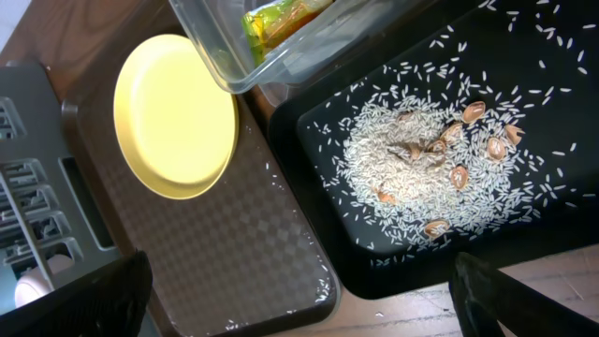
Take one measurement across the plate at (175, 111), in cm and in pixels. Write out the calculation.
Actual span ~ 18.2 cm
Edges: (126, 60), (217, 180)
Span in the image = sqrt((217 - 126)**2 + (180 - 60)**2) = 151 px
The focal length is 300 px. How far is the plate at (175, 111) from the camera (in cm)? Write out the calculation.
Distance from the camera = focal length * actual span / span in the image = 300 * 18.2 / 151 = 36.2 cm
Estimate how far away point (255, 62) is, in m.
0.250
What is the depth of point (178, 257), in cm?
40.3
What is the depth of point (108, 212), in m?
0.438
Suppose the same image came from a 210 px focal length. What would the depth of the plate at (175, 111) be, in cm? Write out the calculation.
Distance from the camera = focal length * actual span / span in the image = 210 * 18.2 / 151 = 25.3 cm
